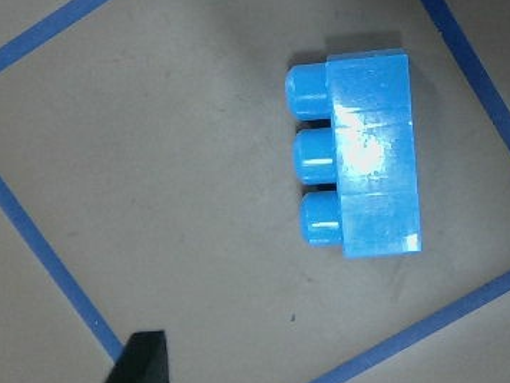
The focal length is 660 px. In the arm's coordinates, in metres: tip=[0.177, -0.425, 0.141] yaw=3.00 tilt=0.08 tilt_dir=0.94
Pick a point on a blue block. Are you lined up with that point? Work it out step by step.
Blue block: pixel (358, 91)
Spot straight below the gripper: (362, 189)
Error right in the image ≈ -0.002 m
Error up in the image ≈ 0.042 m
Image right, in the arm's axes = (cos(yaw), sin(yaw)) = (cos(3.00), sin(3.00)) = (-0.990, 0.141)
Image up, in the arm's axes = (-sin(yaw), cos(yaw)) = (-0.141, -0.990)
Move = error right · image right + error up · image up = -0.002 · (-0.990, 0.141) + 0.042 · (-0.141, -0.990) = (-0.004, -0.042) m
Goal = tip + move = (0.177, -0.425) + (-0.004, -0.042) = (0.173, -0.467) m
Distance to move = √((-0.004)² + (-0.042)²) = 0.042 m
Lined up (within 0.02 m)? 0.042 ≥ 0.02, so no
